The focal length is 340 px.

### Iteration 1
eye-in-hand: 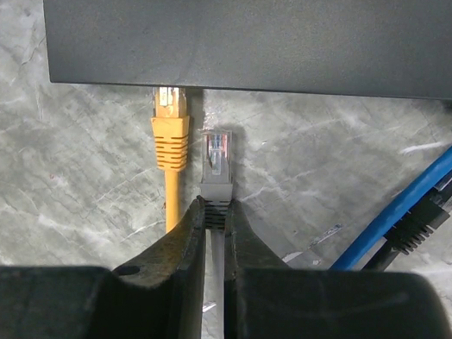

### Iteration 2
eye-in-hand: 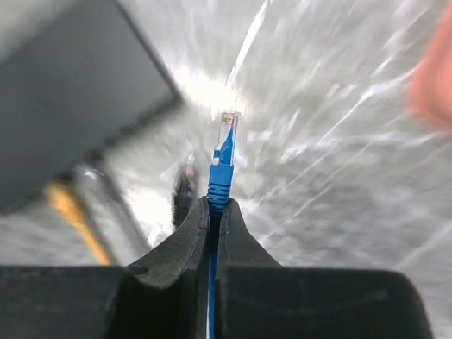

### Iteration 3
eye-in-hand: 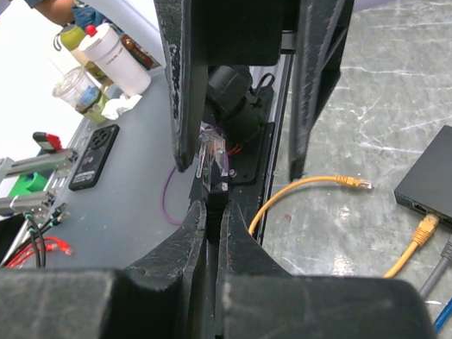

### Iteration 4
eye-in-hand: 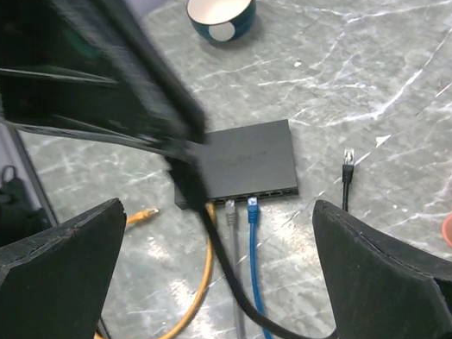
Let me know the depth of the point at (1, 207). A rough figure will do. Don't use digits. Eighteen inches
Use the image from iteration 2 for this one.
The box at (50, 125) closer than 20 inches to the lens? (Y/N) Y
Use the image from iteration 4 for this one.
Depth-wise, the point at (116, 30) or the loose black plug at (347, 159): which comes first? The point at (116, 30)
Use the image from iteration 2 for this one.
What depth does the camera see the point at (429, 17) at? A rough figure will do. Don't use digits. Nine inches
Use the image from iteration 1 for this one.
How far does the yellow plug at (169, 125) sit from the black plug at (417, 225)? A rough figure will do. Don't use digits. Four inches
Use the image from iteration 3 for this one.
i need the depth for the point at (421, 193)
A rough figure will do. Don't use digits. Fourteen inches
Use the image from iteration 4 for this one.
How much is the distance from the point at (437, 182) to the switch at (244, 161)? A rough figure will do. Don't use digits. Nine inches
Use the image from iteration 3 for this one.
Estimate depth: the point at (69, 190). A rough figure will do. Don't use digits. Twenty-nine inches
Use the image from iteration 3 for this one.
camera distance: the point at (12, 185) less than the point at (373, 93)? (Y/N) N
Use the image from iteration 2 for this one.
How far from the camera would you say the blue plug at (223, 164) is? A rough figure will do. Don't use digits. Five inches
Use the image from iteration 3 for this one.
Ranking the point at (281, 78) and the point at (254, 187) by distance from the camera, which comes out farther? The point at (281, 78)
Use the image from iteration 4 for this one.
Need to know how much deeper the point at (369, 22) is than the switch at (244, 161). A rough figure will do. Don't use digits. Three inches
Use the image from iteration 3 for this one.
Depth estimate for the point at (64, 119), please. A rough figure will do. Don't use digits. Forty inches
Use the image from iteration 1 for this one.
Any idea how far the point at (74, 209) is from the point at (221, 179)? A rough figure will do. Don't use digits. Three inches
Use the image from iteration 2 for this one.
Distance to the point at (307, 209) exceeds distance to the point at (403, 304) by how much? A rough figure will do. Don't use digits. Eight inches
